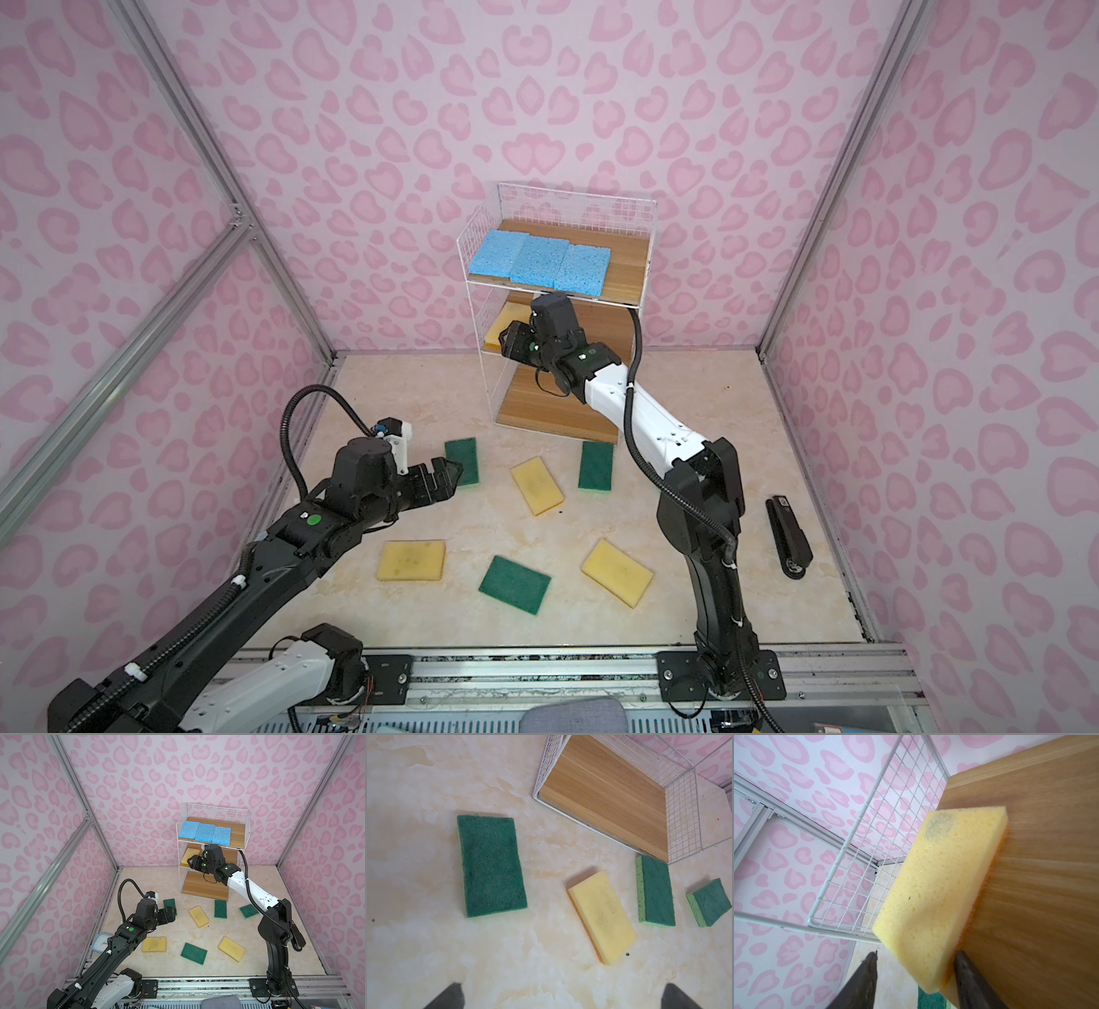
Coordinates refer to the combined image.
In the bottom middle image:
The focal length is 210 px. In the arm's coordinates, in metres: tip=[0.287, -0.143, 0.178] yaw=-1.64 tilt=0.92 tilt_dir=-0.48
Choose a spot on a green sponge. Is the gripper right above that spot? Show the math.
Green sponge: at (492, 866)
Where the gripper would land: (488, 974)
Error right in the image ≈ -0.011 m
Error up in the image ≈ 0.114 m
Image right, in the arm's axes = (cos(yaw), sin(yaw)) = (cos(-1.64), sin(-1.64)) = (-0.069, -0.998)
Image up, in the arm's axes = (-sin(yaw), cos(yaw)) = (0.998, -0.069)
Move = error right * image right + error up * image up = -0.011 * (-0.069, -0.998) + 0.114 * (0.998, -0.069) = (0.115, 0.003) m
Target = tip + move = (0.287, -0.143) + (0.115, 0.003) = (0.402, -0.140) m
Distance to move = sqrt(0.115^2 + 0.003^2) = 0.115 m
Lined up (within 0.02 m)? 0.115 >= 0.02, so no
